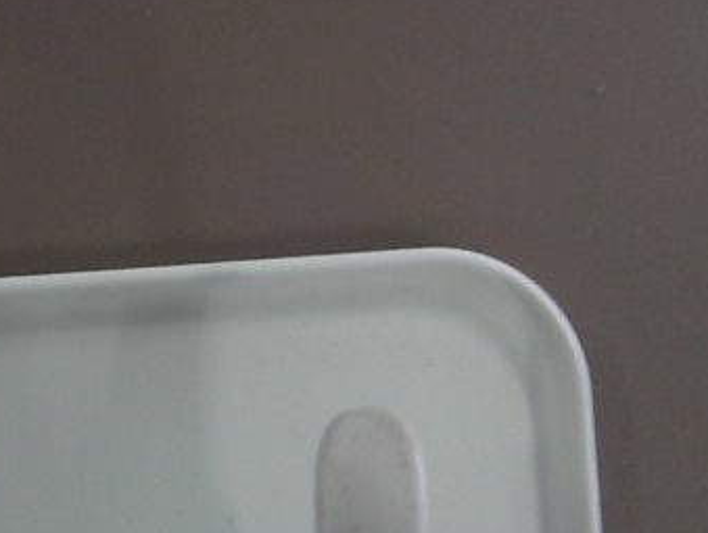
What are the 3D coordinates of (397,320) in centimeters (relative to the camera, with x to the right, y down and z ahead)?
(1.0, 1.2, 21.8)

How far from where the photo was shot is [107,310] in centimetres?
21.1

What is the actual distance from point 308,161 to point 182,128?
1.17 inches

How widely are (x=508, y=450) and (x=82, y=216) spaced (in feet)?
0.357

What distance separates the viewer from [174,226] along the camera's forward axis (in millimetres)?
218

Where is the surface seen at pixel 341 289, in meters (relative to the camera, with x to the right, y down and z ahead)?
(-0.003, 0.005, 0.216)

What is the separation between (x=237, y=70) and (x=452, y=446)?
0.322 ft

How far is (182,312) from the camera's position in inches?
8.39

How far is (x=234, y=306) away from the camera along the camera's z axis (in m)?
0.214

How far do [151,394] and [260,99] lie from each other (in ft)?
0.233

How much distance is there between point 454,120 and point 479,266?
0.119ft

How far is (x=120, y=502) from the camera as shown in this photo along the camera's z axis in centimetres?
20.9

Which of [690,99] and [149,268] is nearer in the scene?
[149,268]

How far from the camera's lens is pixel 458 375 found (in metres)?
0.219

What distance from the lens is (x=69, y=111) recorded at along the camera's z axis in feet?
0.715

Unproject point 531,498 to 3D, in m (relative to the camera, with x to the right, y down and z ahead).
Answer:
(0.039, 0.051, 0.218)

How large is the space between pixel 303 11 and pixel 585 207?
80mm

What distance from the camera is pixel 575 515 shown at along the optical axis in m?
0.218

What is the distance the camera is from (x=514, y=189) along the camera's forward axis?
227mm

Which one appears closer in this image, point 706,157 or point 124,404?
point 124,404
